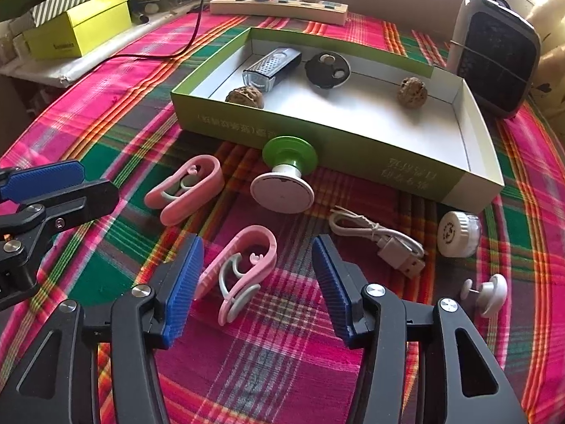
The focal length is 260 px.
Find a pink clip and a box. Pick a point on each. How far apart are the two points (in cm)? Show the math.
Pink clip: pixel (197, 182), depth ≈ 15.5 cm
Box: pixel (352, 134), depth ≈ 13.7 cm
Difference across the image ≈ 9.3 cm
Depth difference = 15.5 - 13.7 = 1.8 cm
Distance = √(difference across the image² + depth difference²) = √(9.3² + 1.8²) = 9.5 cm
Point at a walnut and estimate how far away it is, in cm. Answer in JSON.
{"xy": [413, 94], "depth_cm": 19.3}
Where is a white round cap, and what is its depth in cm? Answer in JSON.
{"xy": [458, 228], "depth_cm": 10.7}
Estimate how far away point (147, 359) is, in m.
0.050
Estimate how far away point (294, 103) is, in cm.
21.3
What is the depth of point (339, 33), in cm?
33.3
